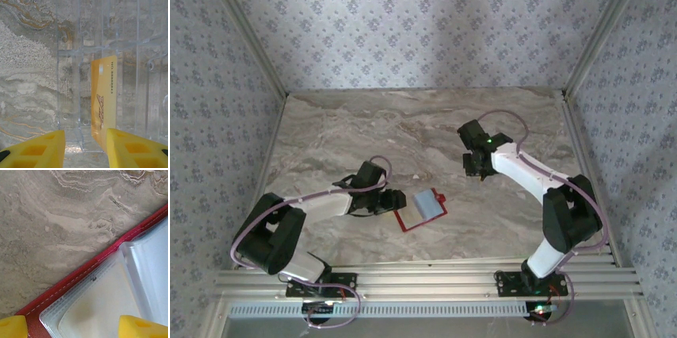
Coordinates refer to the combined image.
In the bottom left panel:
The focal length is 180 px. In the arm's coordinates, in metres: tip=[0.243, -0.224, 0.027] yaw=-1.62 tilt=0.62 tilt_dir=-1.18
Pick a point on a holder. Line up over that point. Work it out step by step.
Holder: pixel (71, 280)
Going straight down, the gripper lands at: (62, 317)
Offset right in the picture ≈ 0.009 m
Offset up in the picture ≈ 0.018 m
Picture right, in the arm's axes = (cos(yaw), sin(yaw)) = (cos(-1.62), sin(-1.62)) = (-0.049, -0.999)
Picture up, in the arm's axes = (-sin(yaw), cos(yaw)) = (0.999, -0.049)
Move = offset right * picture right + offset up * picture up = 0.009 * (-0.049, -0.999) + 0.018 * (0.999, -0.049) = (0.018, -0.010) m
New position = tip + move = (0.243, -0.224) + (0.018, -0.010) = (0.261, -0.234) m
Length of the move = sqrt(0.018^2 + (-0.010)^2) = 0.021 m
Already lined up (within 0.02 m)? 0.021 >= 0.02, so no
